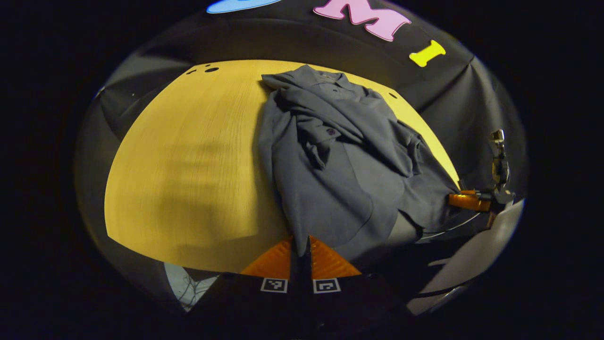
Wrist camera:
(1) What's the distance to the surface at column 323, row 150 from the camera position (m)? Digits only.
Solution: 0.216
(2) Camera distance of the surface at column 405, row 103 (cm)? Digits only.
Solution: 59.3
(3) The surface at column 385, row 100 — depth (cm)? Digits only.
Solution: 50.9
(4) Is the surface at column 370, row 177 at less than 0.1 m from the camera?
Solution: no
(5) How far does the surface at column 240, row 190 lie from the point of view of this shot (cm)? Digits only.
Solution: 19.1
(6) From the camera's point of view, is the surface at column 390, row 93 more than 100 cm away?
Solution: no
